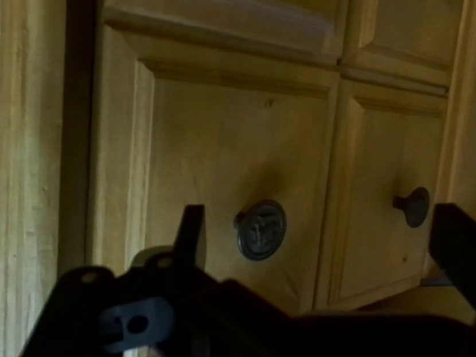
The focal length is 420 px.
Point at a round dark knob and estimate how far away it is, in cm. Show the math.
Location: (262, 229)
Edge pixels: (256, 203), (267, 258)
Apparent size = sqrt((267 - 256)^2 + (258 - 203)^2) = 56 px
Real size: about 2.9 cm
Distance = focal length * real size / apparent size = 420 * 2.9 / 56 = 21.8 cm
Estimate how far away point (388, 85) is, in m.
0.31
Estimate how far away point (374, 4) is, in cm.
27.3
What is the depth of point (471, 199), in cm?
41.8
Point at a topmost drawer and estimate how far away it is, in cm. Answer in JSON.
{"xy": [226, 138], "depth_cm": 21.0}
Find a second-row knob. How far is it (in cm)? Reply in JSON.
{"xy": [414, 207], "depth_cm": 31.4}
